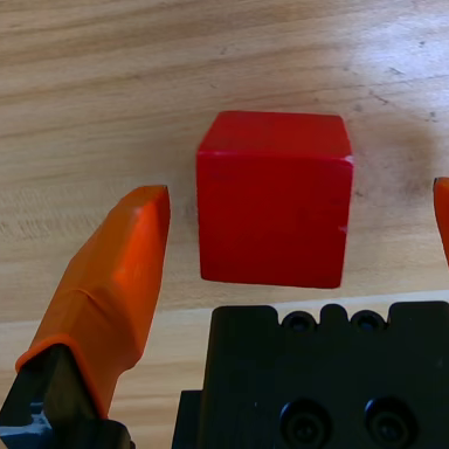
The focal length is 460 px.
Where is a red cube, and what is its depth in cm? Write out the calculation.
Pixel: (273, 197)
Endpoints: (197, 195), (350, 202)
Size in pixels = √((350 - 197)² + (202 - 195)²) = 153 px
Real size ≈ 3.7 cm
Distance from the camera = focal length · real size / size in pixels = 460 · 3.7 / 153 = 11.1 cm
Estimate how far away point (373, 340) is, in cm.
7.4
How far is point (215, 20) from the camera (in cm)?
14.1
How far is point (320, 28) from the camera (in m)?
0.14
